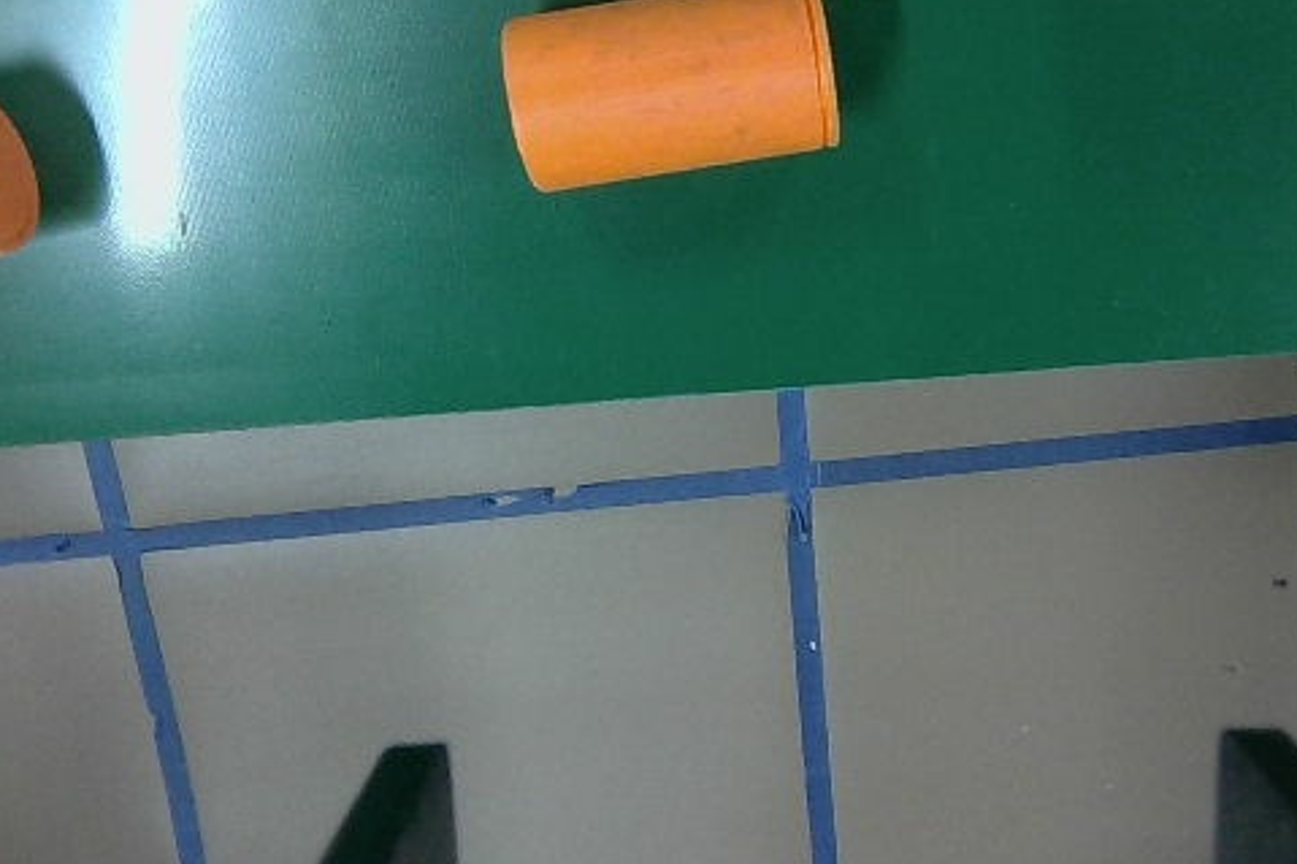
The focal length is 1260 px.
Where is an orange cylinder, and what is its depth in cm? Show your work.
Position in the image: (713, 74)
Edges: (509, 107), (830, 57)
Apparent span = sqrt((830 - 509)^2 + (107 - 57)^2) = 325 px
Real span ≈ 8.2 cm
Depth = focal length * real span / apparent span = 1260 * 8.2 / 325 = 31.8 cm
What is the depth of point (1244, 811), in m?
0.137
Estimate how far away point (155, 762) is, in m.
0.479
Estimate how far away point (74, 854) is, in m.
0.490
